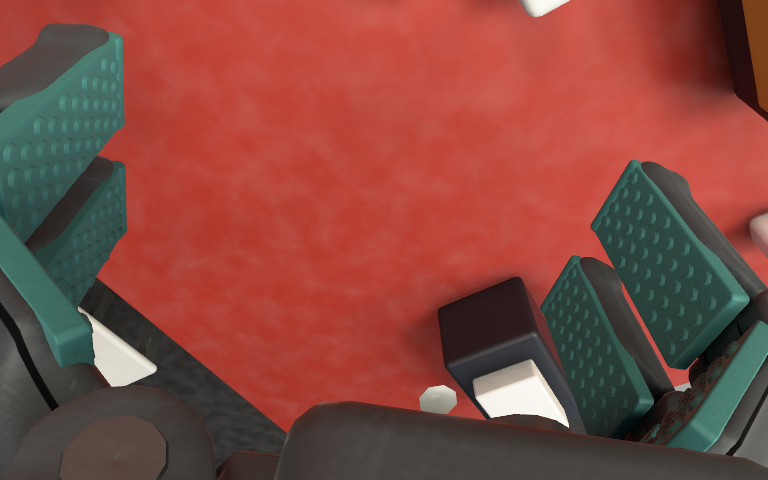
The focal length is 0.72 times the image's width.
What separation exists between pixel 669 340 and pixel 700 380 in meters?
0.02

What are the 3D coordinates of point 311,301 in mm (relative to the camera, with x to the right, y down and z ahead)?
(-111, 94, 856)

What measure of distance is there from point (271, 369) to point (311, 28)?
58.0cm

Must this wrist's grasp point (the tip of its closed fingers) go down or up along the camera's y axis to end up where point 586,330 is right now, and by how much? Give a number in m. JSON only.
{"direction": "down", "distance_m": 0.033}

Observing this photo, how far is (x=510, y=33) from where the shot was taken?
0.61 metres

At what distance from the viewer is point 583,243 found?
796 millimetres

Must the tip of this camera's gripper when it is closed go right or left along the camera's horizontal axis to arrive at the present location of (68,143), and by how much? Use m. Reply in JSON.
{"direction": "left", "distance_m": 0.050}

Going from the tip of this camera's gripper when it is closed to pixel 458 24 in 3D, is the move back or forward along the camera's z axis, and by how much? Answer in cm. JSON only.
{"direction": "forward", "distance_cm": 46.7}

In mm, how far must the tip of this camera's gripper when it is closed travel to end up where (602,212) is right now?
57

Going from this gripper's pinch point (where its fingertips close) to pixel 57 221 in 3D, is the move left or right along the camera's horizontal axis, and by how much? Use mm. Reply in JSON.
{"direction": "left", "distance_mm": 59}

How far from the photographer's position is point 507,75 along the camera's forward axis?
64.0cm

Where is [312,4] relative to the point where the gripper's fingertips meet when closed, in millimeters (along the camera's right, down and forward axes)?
(-71, -236, 452)

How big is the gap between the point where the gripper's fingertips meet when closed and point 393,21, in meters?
0.52

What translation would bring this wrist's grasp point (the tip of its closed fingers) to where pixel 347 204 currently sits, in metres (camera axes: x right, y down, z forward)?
(-0.045, -0.036, 0.610)

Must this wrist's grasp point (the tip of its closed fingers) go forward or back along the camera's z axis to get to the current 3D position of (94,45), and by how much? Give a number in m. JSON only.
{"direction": "back", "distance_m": 0.032}

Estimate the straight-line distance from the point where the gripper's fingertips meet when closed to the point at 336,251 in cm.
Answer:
66.4

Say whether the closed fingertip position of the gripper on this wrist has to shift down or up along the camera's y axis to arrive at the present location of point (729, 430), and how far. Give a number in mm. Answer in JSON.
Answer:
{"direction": "down", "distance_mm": 35}

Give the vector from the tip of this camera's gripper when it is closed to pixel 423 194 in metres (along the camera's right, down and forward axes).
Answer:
(0.056, -0.049, 0.603)

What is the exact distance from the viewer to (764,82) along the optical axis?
55.0 centimetres

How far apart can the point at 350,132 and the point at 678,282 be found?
1.957 feet
